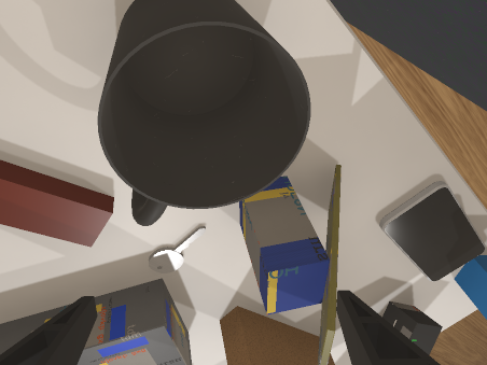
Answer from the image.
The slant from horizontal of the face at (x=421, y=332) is 22°.
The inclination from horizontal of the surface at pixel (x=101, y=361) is 0°.
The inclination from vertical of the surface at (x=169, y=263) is 90°.
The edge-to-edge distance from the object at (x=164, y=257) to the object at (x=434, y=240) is 16.0 centimetres.
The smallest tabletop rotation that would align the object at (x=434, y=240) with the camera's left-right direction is 50°.
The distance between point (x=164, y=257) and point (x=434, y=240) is 25.8 centimetres.
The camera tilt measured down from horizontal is 49°.
